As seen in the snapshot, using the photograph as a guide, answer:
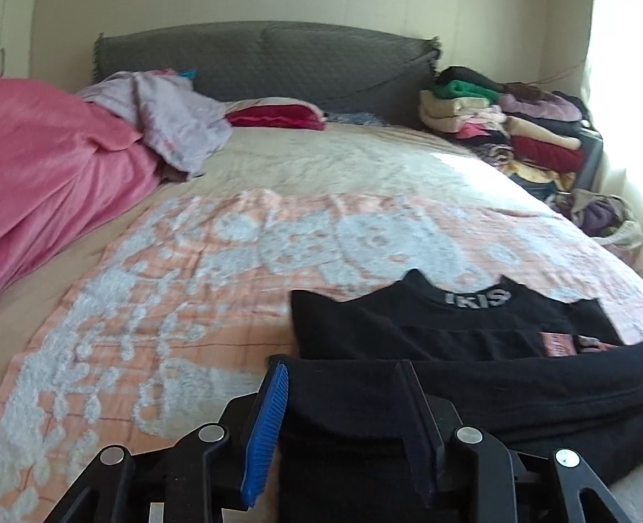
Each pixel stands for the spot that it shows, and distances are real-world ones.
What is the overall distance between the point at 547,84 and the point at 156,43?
2.54 meters

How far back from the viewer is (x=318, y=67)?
173.1 cm

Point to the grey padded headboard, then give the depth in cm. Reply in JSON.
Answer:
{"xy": [273, 60], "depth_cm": 169.2}

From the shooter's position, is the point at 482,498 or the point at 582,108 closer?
the point at 482,498

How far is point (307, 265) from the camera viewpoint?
0.40 metres

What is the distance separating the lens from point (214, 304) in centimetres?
31.0

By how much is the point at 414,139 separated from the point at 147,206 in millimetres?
1201

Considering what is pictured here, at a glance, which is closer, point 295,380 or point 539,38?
point 295,380

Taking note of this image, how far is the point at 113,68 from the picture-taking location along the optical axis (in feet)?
4.98

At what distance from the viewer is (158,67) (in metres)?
1.58

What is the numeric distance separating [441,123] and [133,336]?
5.937 feet

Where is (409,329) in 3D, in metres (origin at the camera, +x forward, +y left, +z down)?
(0.275, -0.075, 0.057)

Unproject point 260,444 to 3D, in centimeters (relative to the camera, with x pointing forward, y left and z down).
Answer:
(7.3, 1.5, 4.4)

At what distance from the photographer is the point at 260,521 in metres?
0.15

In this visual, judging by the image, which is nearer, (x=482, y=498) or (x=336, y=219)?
(x=482, y=498)

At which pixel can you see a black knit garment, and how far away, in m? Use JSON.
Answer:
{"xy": [448, 378], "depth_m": 0.184}

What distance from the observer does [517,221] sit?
2.132 ft

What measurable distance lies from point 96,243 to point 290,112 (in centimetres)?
119.1

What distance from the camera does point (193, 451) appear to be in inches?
2.52
